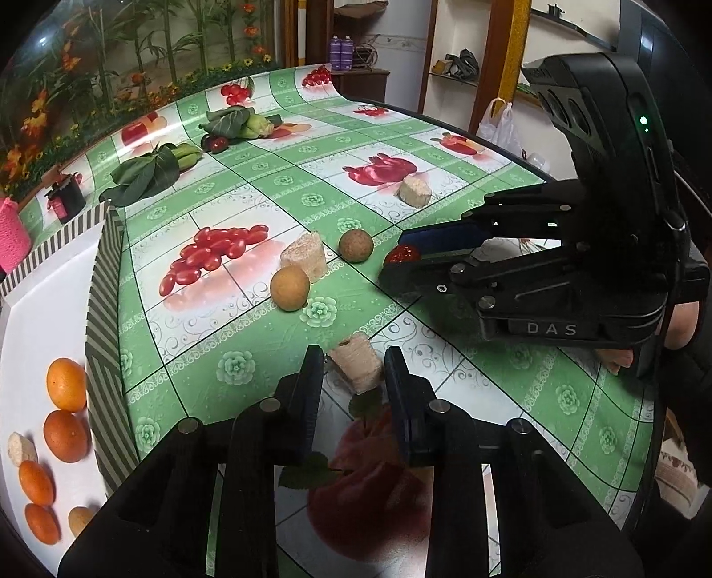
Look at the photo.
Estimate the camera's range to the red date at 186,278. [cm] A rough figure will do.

16

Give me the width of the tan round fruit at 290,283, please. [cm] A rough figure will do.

2

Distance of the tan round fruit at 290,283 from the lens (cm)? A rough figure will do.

14

